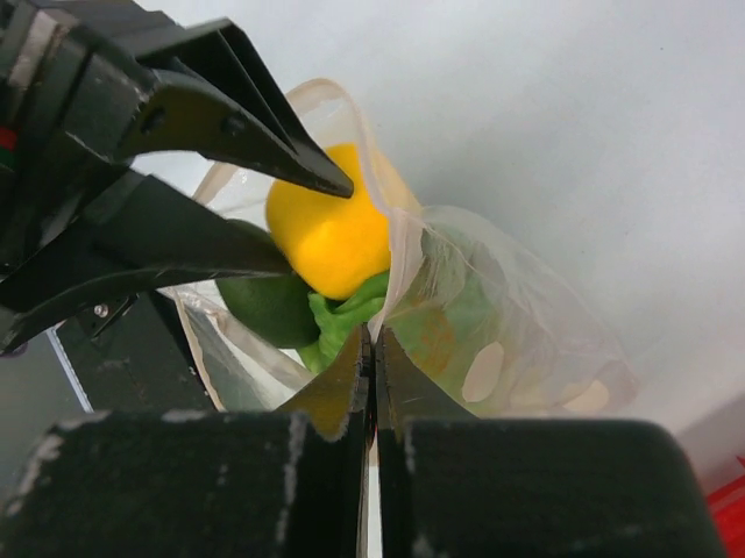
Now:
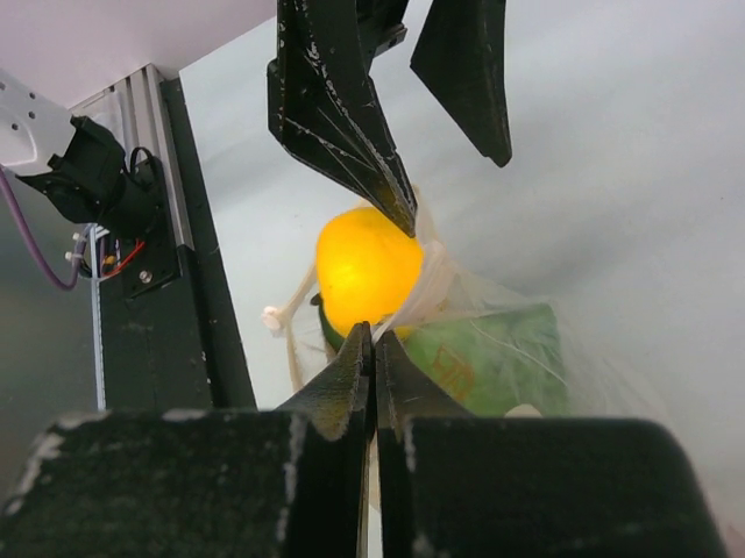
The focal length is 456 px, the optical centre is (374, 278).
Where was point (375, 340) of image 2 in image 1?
on the gripper
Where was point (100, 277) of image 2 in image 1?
[54, 325]
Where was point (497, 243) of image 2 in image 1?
[450, 163]
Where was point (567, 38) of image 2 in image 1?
out of view
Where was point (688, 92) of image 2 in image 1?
out of view
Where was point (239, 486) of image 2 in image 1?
on the gripper
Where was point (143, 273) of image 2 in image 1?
[98, 308]
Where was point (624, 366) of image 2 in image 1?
[609, 250]
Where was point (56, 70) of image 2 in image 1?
out of view
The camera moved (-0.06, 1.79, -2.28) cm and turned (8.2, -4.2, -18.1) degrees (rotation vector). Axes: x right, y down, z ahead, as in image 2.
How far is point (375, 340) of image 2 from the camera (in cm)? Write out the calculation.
Match in image 1: it moves with the camera, so can't triangulate
Estimated depth ≈ 13.0 cm
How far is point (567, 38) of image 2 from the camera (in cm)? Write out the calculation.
Match in image 1: out of view, so can't triangulate
Estimated depth ≈ 49.1 cm
